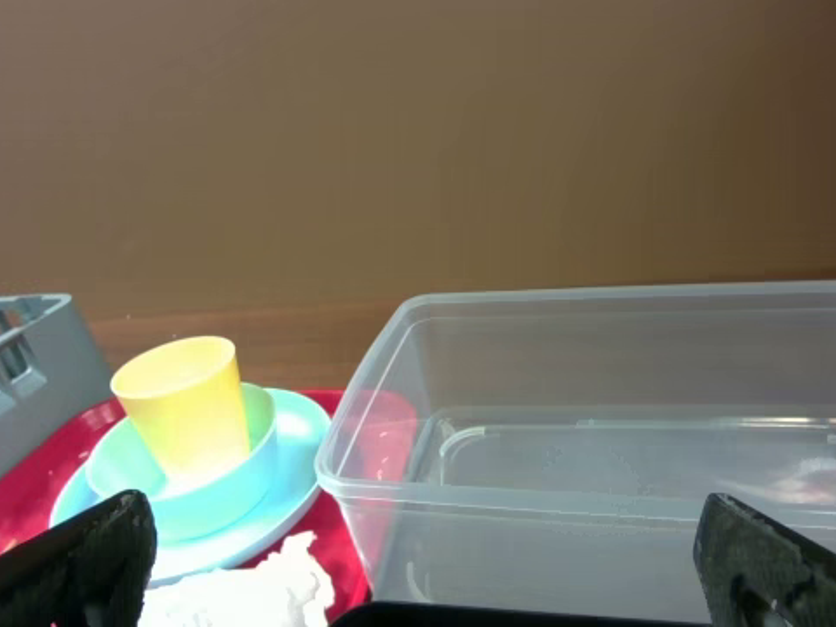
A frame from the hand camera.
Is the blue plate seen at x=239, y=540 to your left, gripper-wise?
yes
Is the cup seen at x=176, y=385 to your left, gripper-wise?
yes
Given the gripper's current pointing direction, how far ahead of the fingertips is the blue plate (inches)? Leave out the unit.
6.7
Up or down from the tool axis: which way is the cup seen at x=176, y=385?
down
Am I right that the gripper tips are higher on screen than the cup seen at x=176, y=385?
no
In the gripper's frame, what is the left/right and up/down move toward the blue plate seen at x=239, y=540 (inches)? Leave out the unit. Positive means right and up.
-4.3, -7.3
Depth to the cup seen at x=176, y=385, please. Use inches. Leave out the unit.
14.0
